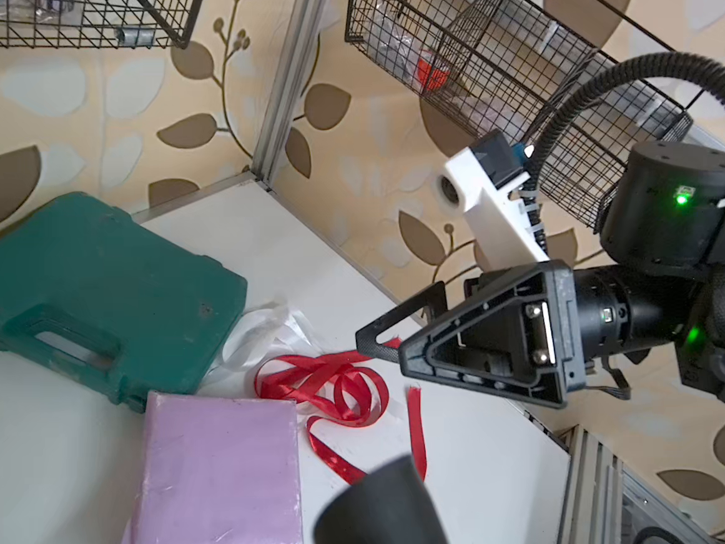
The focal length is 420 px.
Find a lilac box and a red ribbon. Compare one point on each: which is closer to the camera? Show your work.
Lilac box: pixel (215, 522), depth: about 33.9 cm
Red ribbon: pixel (295, 384), depth: about 53.6 cm
Depths: 33.9 < 53.6
Answer: lilac box
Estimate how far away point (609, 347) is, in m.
0.256
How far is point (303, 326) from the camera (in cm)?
58.8
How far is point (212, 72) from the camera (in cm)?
58.3
